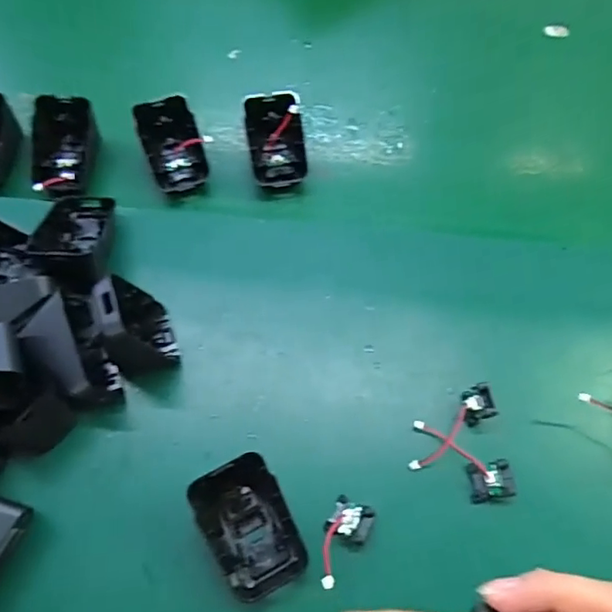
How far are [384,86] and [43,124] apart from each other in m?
0.695

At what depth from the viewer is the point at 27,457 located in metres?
0.323

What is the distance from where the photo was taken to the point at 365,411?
0.336m

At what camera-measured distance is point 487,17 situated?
2.704ft

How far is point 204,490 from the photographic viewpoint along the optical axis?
0.281 m

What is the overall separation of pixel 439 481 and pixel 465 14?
782mm

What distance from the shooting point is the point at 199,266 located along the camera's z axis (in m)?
0.381

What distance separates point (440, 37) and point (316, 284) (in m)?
0.692

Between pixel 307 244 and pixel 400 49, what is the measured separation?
2.228ft

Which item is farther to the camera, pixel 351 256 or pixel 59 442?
pixel 351 256

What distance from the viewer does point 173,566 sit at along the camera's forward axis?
297 mm

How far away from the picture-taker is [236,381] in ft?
1.119

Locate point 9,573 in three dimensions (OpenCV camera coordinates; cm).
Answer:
(-16.3, 14.7, 29.8)

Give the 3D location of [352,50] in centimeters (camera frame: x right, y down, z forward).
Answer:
(8.2, -45.0, 95.5)

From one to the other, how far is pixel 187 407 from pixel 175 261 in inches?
4.20

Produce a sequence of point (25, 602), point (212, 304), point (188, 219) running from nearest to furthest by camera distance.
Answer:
point (25, 602)
point (212, 304)
point (188, 219)

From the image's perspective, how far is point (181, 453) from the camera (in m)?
0.325

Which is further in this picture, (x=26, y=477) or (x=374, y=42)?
(x=374, y=42)

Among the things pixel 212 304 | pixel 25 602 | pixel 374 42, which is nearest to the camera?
pixel 25 602

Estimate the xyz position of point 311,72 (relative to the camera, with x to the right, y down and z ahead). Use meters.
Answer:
(0.009, -0.429, 0.996)

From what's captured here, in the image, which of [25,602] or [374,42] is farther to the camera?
[374,42]

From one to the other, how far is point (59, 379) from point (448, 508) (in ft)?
0.770

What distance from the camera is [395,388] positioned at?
0.344m
